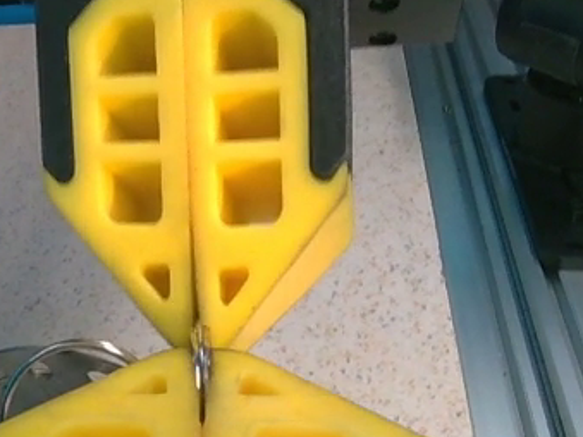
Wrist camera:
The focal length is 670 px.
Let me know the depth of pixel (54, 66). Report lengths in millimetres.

105 millimetres

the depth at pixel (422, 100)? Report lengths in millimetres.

551 millimetres

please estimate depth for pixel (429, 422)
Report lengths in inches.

14 inches

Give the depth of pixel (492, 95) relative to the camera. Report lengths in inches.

21 inches

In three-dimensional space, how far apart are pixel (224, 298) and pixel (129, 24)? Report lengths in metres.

0.05 metres

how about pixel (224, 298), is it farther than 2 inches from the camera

yes

